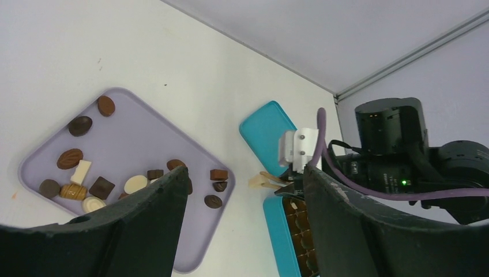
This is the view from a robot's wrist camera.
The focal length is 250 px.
tcp to the lilac tray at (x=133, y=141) along the approach axis, how far
Report lengths in cm. Round it. Leave out the unit.
Answer: 20
tcp to the dark chocolate at (x=213, y=201) along the approach axis, how far
Report lengths in cm. Round it. Leave out the unit.
Answer: 13
How far across, left or right, is the dark chocolate at (x=213, y=201) from the jaws, in cm? Round it. Leave out the unit. Use signs: + is right.
Answer: -6
